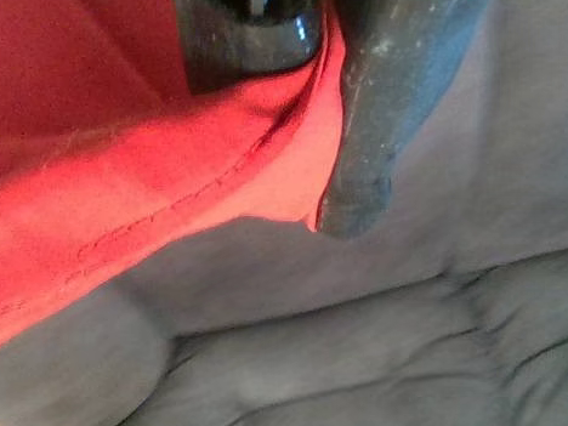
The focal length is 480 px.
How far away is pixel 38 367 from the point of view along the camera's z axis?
541 mm

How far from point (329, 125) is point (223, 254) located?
1.741ft

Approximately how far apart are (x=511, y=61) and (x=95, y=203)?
512mm

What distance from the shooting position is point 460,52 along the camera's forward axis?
0.209 ft

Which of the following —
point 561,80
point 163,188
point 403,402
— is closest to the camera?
point 163,188

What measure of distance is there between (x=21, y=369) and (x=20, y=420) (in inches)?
5.18

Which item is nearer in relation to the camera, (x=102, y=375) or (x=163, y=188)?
(x=163, y=188)

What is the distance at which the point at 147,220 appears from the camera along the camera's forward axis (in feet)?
0.201

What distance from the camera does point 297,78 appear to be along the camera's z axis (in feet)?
0.195

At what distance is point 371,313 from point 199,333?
0.914 feet

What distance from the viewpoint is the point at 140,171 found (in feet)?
0.194

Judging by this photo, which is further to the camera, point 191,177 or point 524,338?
point 524,338

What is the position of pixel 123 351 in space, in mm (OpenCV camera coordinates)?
(-221, 190, 640)

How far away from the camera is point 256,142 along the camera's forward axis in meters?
0.060

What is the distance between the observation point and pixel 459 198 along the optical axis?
61.4 centimetres

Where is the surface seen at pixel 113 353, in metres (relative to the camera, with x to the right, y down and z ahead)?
(-0.228, 0.188, 0.621)

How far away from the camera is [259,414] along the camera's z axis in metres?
0.714

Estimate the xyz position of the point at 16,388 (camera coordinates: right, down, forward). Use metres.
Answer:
(-0.323, 0.213, 0.552)

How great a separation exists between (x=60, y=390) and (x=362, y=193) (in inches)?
25.18

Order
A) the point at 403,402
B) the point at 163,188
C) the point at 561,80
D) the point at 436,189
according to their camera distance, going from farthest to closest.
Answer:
1. the point at 403,402
2. the point at 436,189
3. the point at 561,80
4. the point at 163,188

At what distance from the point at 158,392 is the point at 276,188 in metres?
0.751

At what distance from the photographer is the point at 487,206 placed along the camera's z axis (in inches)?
25.14
